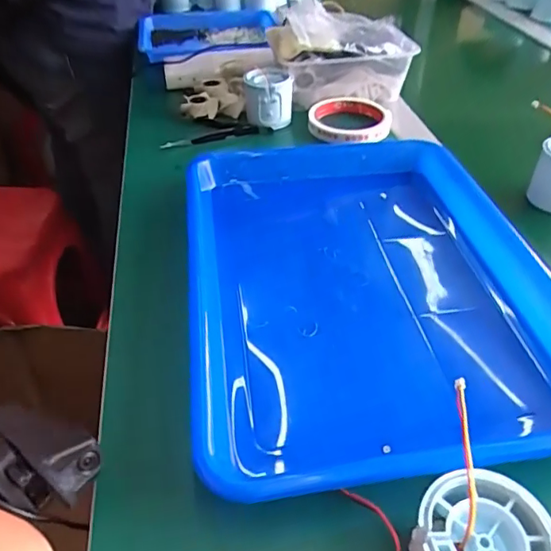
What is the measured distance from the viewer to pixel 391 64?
595 millimetres

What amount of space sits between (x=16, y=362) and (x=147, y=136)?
0.477 m

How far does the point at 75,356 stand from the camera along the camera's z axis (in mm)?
824

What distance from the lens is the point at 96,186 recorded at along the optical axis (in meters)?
1.005

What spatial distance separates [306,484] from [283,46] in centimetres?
48.9

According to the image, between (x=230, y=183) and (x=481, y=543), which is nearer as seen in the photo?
(x=481, y=543)

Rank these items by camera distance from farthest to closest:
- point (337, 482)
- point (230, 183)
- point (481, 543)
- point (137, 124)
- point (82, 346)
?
point (82, 346) → point (137, 124) → point (230, 183) → point (337, 482) → point (481, 543)

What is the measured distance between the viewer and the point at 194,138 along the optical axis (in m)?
0.561

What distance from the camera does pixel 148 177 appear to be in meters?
0.586

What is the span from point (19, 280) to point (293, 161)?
628mm

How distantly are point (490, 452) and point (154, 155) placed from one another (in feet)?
1.470

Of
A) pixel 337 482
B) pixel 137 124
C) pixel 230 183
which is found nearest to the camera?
pixel 337 482

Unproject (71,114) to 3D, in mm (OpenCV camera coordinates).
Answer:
(-351, -277, 878)

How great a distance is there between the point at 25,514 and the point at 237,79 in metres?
0.525

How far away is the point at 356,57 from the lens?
0.574m

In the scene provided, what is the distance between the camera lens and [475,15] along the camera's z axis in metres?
1.170

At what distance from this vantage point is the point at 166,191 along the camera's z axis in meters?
0.591

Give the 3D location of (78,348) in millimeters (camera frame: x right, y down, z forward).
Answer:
(-316, 117, 817)

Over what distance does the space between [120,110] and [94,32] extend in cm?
11.5

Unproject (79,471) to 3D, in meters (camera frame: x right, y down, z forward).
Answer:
(-0.095, 0.095, 0.247)

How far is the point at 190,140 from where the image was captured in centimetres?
54.3

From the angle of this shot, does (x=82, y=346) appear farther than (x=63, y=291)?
No

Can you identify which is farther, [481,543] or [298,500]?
[298,500]
